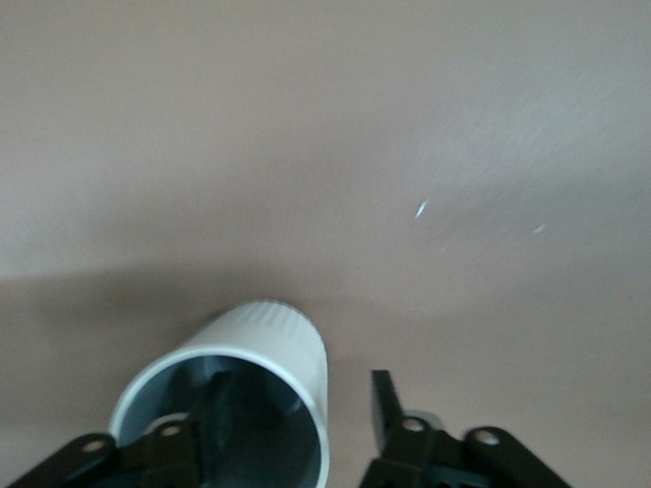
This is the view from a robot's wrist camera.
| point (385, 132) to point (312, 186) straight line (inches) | 2.1 |
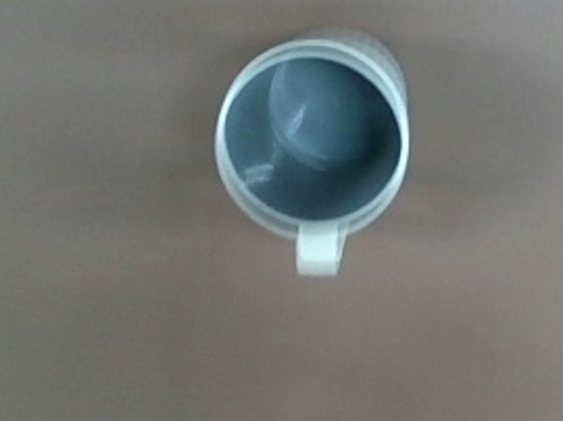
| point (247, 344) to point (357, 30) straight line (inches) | 7.6 |
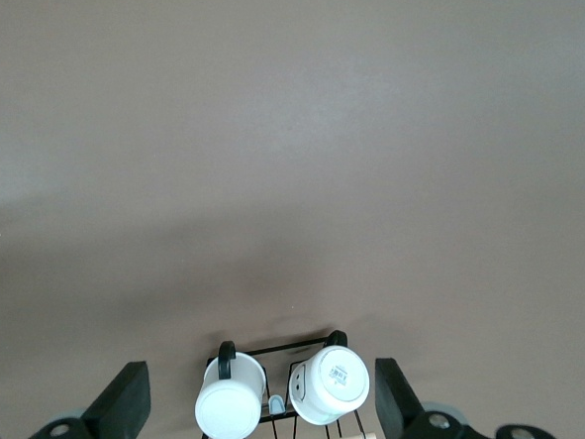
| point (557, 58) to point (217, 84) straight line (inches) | 20.5 |
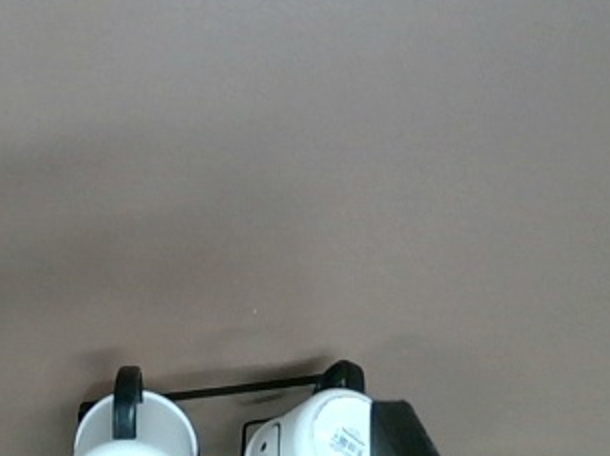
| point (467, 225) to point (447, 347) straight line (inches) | 4.3 |
